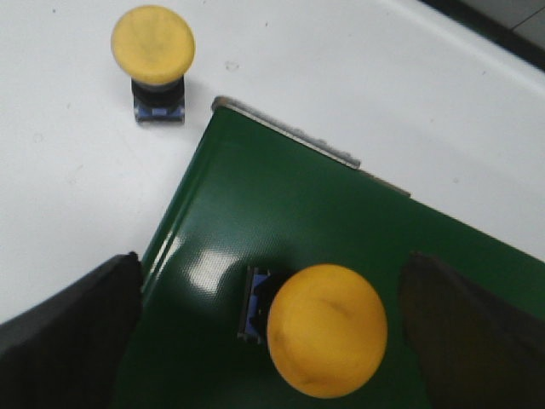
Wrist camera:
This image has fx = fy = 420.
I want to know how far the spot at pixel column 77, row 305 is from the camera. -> ~8.3cm
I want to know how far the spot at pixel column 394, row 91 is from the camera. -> ~31.5cm
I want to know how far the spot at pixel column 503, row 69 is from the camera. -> ~34.1cm
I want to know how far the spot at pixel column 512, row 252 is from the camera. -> ~23.2cm
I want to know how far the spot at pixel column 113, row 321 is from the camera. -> ~10.0cm
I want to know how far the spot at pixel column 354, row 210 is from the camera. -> ~21.6cm
